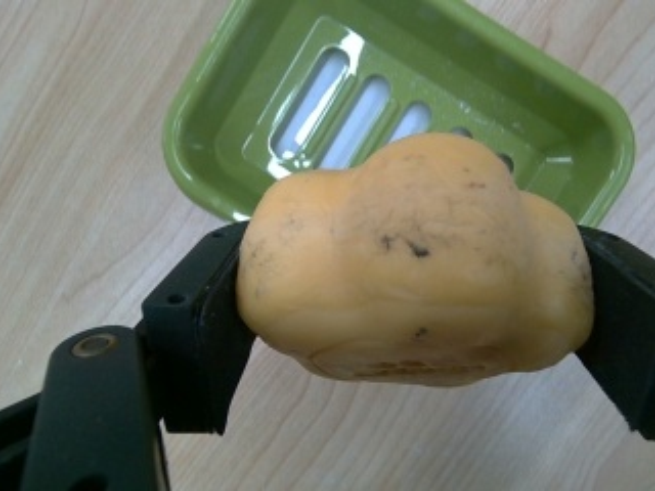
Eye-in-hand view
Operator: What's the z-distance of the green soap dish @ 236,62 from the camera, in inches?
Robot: 5.6 inches from the camera.
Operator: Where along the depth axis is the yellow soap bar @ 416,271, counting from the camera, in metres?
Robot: It's roughly 0.061 metres from the lens.
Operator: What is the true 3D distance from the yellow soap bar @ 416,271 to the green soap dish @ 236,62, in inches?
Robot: Somewhere around 4.4 inches.
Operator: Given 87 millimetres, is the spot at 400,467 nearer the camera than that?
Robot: no
